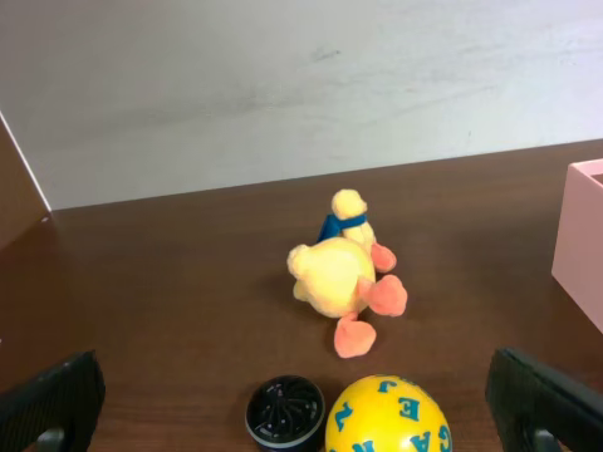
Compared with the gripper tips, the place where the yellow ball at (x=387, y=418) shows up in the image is lower.
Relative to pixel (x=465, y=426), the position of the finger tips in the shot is higher.
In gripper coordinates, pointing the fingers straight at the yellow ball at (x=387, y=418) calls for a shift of 4.7 centimetres right and 10.8 centimetres down.
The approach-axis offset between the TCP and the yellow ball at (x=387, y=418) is 7.3 centimetres.
